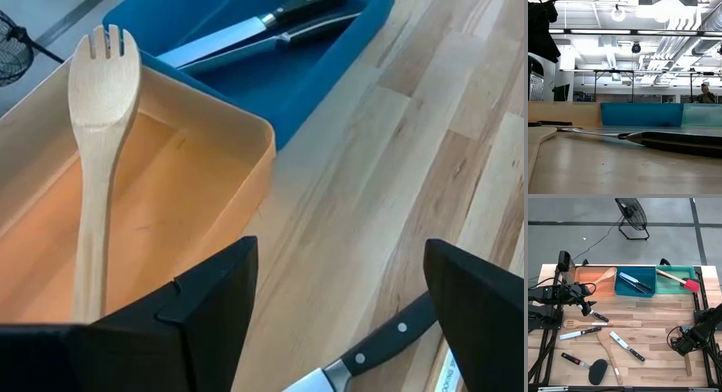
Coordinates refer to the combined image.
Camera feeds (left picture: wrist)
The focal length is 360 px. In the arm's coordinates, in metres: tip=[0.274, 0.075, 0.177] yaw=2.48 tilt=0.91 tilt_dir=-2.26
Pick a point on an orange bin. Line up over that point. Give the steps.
Orange bin: at (177, 141)
Where the gripper would land: (315, 351)
Gap right in the image ~ -0.128 m
Gap up in the image ~ 0.177 m
Image right, in the arm's axes = (cos(yaw), sin(yaw)) = (cos(2.48), sin(2.48)) = (-0.789, 0.614)
Image up, in the arm's axes = (-sin(yaw), cos(yaw)) = (-0.614, -0.789)
Move = gap right * image right + gap up * image up = -0.128 * (-0.789, 0.614) + 0.177 * (-0.614, -0.789) = (-0.008, -0.218) m
Goal = tip + move = (0.274, 0.075) + (-0.008, -0.218) = (0.266, -0.143) m
Distance to move = sqrt((-0.008)**2 + (-0.218)**2) = 0.218 m
Lined up before moving (within 0.02 m)? 0.218 >= 0.02, so no
